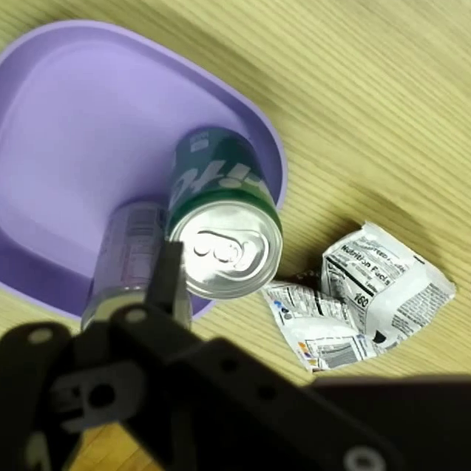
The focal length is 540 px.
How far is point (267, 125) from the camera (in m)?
0.308
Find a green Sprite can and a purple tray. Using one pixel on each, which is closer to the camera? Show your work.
Green Sprite can: pixel (222, 211), depth ≈ 24.2 cm
Purple tray: pixel (88, 102), depth ≈ 32.2 cm
Comparison: 24.2 < 32.2
Closer: green Sprite can
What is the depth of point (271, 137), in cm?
31.3
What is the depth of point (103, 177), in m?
0.343
